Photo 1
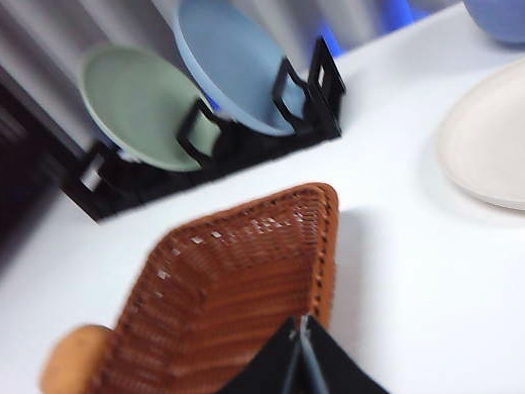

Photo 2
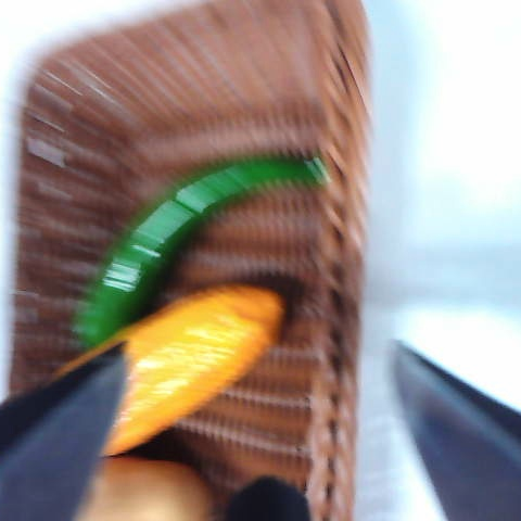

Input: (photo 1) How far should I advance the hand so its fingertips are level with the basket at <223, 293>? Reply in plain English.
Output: I'd say 27.7 cm.
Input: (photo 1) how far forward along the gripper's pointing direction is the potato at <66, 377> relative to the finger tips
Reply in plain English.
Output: Close to 20.7 cm.
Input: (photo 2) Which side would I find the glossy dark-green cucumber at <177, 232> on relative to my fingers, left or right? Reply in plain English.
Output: Looks like left.
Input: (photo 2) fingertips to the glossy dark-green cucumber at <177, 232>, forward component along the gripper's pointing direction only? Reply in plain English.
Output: Something like 11.8 cm.
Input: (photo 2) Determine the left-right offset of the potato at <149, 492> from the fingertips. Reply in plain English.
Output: It comes to 1.3 cm left.
